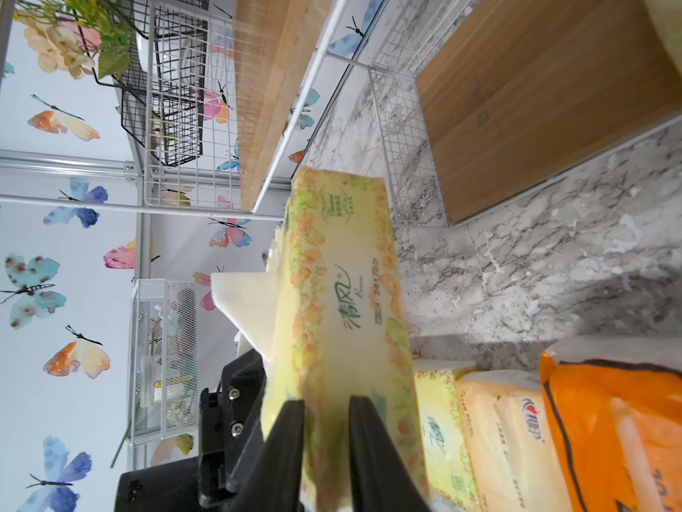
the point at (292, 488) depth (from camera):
6 cm
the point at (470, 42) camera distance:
32 cm
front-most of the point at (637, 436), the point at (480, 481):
The point at (637, 436)
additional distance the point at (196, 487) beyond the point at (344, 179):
7 cm
